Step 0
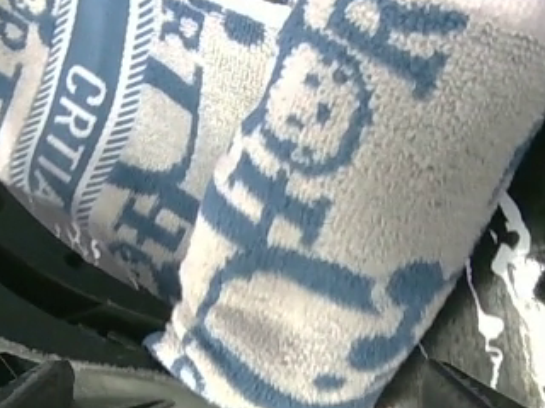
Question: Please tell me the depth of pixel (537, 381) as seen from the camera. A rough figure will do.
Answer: about 17 cm

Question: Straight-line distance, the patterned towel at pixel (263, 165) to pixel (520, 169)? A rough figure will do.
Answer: about 6 cm

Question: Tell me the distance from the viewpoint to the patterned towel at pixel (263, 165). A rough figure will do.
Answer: about 15 cm

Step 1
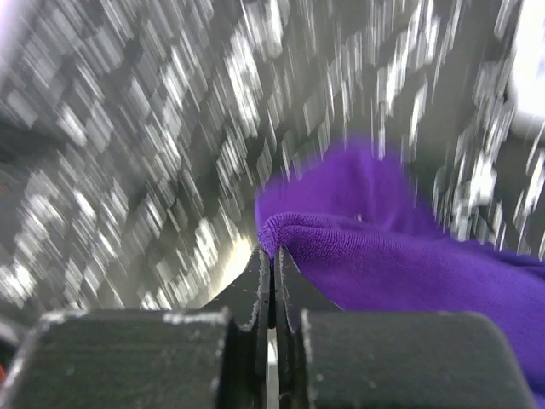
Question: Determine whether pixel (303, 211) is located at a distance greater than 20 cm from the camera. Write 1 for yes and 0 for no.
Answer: 1

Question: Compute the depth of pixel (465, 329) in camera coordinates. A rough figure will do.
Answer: about 3 cm

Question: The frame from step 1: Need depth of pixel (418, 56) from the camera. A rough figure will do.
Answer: about 40 cm

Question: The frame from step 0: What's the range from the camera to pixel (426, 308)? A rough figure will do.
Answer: about 15 cm

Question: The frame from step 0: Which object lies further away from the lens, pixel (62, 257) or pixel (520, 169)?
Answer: pixel (62, 257)

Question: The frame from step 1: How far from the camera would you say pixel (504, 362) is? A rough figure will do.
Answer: about 3 cm

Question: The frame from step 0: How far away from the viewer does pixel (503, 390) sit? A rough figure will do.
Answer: about 18 cm

